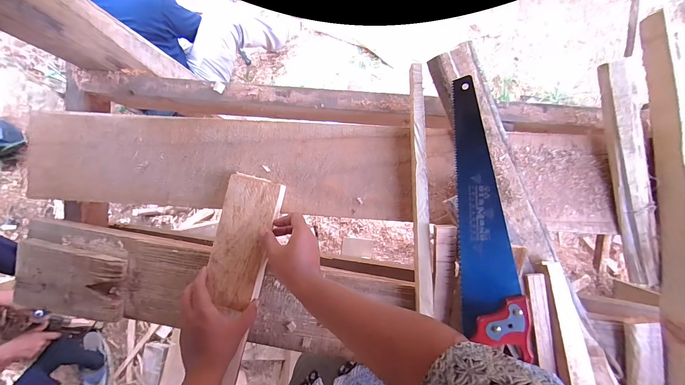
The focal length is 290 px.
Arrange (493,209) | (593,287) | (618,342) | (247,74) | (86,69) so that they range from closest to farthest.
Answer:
(493,209), (618,342), (86,69), (593,287), (247,74)

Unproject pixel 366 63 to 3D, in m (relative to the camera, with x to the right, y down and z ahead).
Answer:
(0.156, -0.855, 1.909)

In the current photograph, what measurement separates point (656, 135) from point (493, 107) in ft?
0.975

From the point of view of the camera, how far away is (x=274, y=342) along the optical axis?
535mm

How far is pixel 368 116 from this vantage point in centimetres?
55.2

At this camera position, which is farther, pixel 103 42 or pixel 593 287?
pixel 593 287

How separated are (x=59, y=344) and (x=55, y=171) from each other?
110.9cm

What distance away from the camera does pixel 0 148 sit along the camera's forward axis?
1345 millimetres

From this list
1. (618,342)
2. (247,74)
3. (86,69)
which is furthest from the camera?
(247,74)

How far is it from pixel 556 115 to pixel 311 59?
162.4 centimetres

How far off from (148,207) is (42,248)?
36.07 inches

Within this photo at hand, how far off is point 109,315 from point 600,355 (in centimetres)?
86.3

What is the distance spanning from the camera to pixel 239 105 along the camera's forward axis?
57.4cm

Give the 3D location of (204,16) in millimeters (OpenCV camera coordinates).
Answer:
(-690, -881, 1444)

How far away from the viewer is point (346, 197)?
523 millimetres

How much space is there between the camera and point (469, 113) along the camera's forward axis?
1.420 ft

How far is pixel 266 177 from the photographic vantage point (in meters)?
0.534

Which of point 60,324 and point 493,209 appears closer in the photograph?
point 493,209

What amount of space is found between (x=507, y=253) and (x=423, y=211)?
0.134 m

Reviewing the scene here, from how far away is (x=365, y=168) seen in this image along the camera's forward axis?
0.518 meters

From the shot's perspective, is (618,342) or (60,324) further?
(60,324)

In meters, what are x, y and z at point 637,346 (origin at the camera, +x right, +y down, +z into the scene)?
(0.492, 0.257, 0.481)

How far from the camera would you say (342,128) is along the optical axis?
20.55 inches
